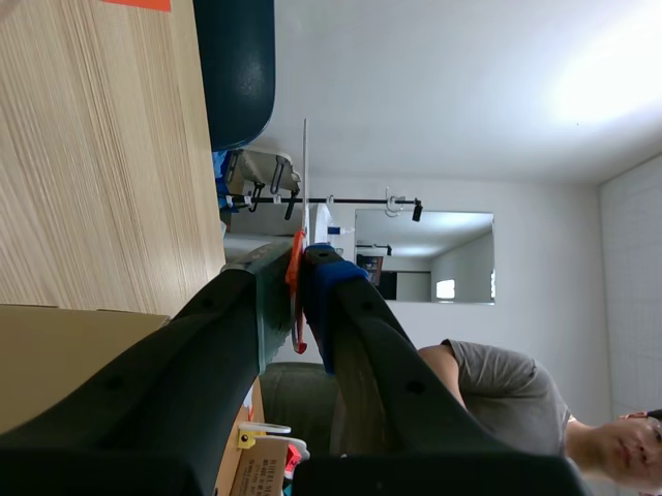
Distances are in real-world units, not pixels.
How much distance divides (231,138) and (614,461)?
0.933 m

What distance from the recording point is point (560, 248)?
256.5 cm

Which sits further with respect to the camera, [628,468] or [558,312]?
[558,312]

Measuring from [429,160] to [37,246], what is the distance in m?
2.268

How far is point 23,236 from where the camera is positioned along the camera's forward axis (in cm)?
23.1

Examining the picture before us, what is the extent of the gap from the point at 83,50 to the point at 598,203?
2.958 metres

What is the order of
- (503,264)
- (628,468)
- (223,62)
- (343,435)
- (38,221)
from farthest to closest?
(503,264) > (343,435) > (628,468) > (223,62) > (38,221)

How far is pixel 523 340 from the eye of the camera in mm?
2530

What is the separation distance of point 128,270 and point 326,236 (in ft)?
7.203

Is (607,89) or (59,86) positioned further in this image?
(607,89)

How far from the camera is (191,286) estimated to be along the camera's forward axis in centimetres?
47.4

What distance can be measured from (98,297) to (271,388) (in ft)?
2.976

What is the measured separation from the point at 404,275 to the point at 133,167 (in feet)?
8.465

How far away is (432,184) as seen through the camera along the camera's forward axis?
2.642 m

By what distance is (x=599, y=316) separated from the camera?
2.503 m

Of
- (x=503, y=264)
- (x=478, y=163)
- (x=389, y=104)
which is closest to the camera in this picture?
(x=389, y=104)

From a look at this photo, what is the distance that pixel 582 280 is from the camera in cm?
253.5

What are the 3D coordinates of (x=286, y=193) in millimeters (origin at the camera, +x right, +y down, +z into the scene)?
(-300, -306, 2391)

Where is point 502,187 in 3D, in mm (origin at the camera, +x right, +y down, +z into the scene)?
(1073, -377, 2614)

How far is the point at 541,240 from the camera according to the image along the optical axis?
257.7 cm

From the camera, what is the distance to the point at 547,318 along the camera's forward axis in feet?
8.299

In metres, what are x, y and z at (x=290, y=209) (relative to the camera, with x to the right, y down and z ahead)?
(-0.281, -0.218, 2.434)

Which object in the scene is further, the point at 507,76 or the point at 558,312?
the point at 558,312
